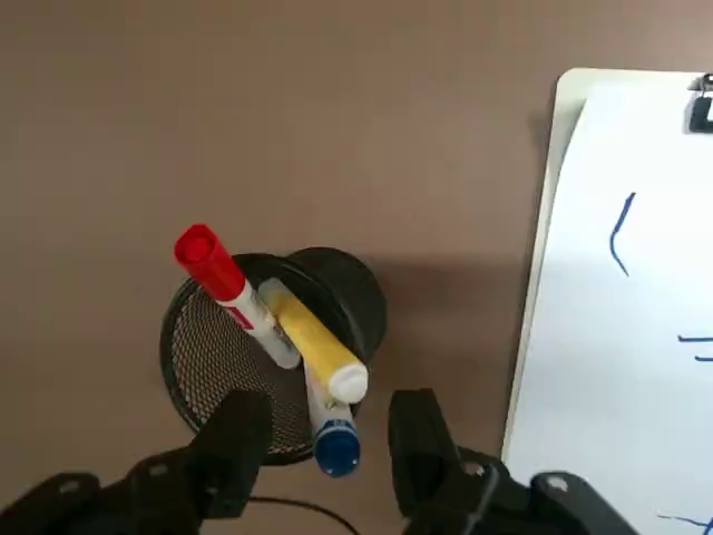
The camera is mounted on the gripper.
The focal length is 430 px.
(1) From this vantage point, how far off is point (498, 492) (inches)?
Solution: 3.7 inches
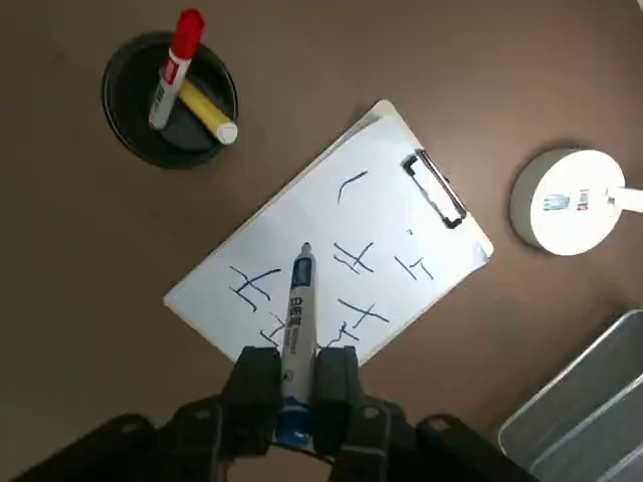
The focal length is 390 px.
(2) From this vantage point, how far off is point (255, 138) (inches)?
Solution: 14.7 inches
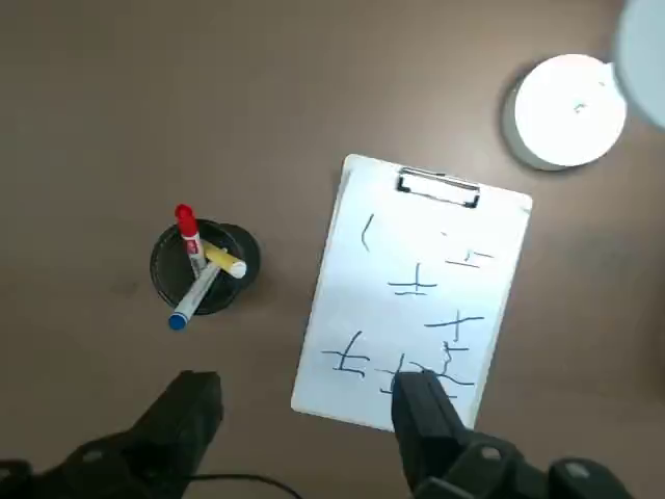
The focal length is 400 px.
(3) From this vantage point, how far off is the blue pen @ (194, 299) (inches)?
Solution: 13.8 inches
